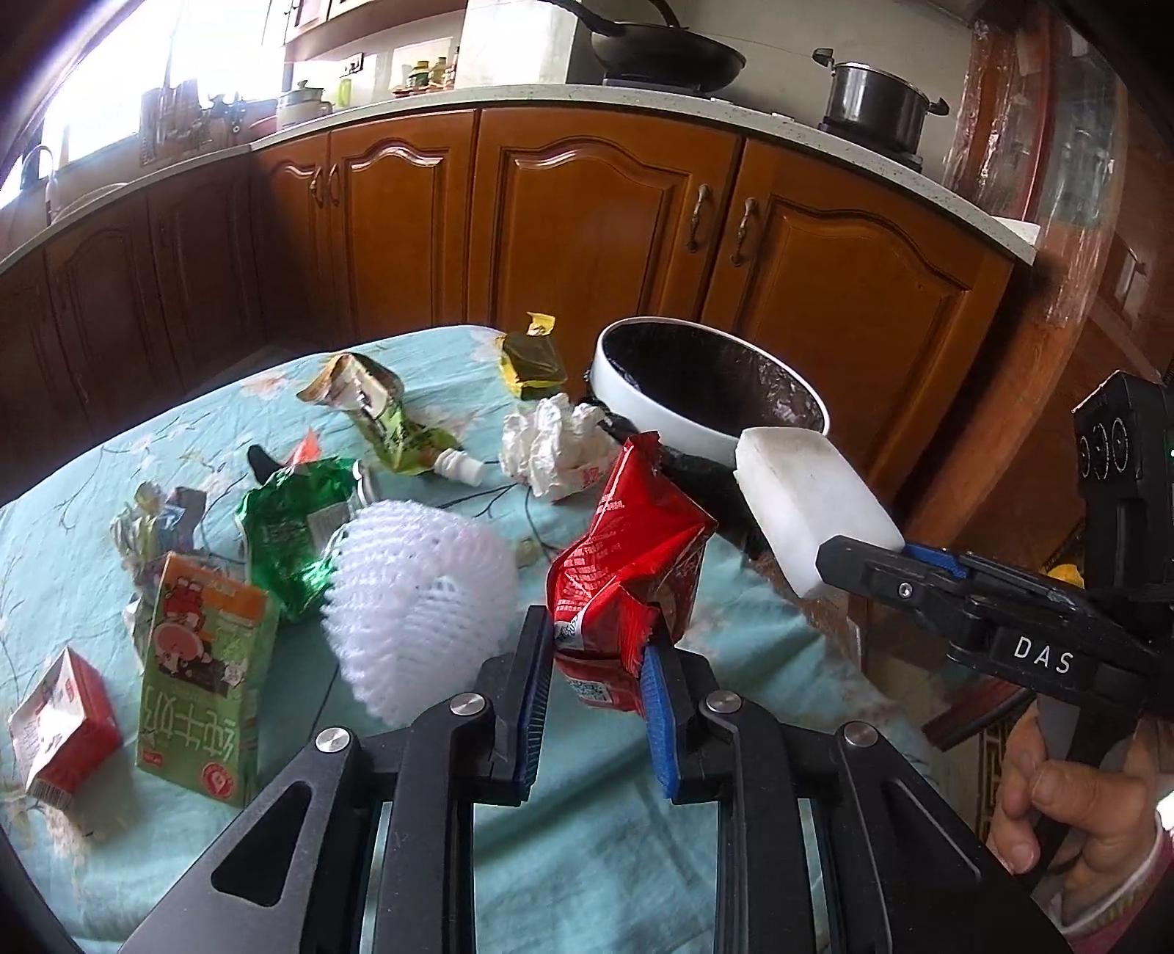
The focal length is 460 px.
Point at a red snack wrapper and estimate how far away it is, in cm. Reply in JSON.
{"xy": [633, 568], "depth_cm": 11.4}
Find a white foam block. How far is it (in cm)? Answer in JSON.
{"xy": [805, 494], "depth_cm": 17.2}
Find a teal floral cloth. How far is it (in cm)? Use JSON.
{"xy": [596, 866], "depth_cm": 12.8}
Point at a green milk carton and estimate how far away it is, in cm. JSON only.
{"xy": [213, 627], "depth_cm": 12.0}
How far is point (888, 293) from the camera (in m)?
0.523
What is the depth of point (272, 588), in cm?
15.7
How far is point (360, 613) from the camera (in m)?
0.137
